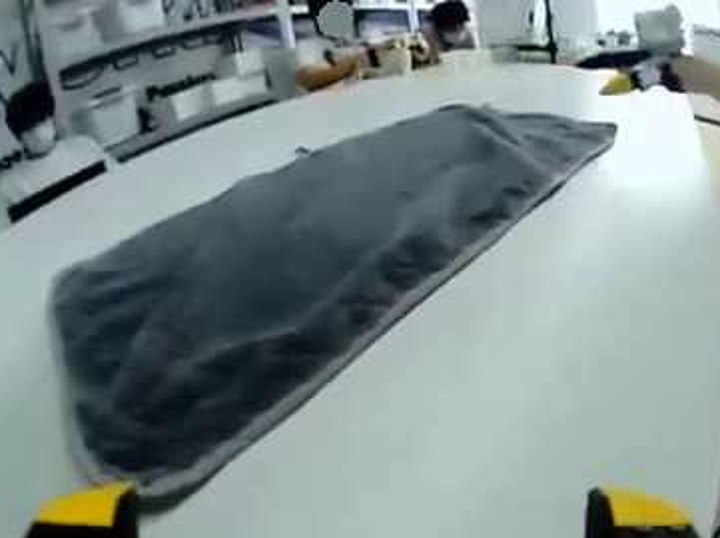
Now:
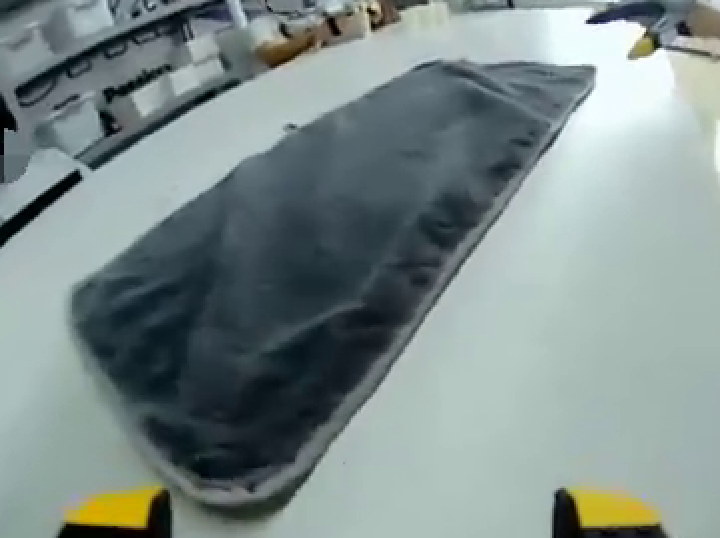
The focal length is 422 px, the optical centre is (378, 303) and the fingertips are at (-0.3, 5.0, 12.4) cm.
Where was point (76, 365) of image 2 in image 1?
[45, 343]
